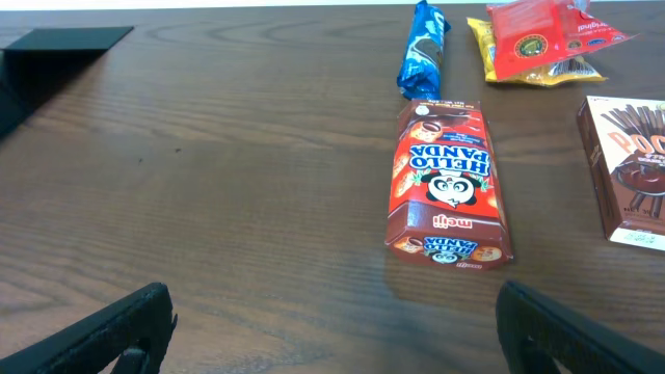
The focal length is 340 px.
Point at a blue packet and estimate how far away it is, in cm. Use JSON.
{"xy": [422, 62], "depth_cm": 34.0}
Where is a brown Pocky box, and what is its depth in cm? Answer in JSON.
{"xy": [629, 165], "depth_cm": 24.4}
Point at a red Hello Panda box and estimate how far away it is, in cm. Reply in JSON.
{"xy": [447, 187], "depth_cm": 22.8}
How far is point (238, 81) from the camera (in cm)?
42.3
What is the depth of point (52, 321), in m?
0.235
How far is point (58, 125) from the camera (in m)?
0.394
